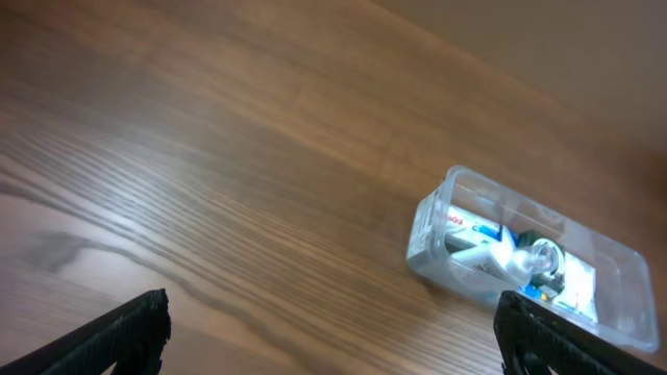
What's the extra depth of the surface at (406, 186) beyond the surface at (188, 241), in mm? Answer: 128 mm.
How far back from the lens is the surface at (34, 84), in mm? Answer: 406 mm.
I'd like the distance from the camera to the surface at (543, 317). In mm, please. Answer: 75 mm.
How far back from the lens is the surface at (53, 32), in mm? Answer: 442 mm.
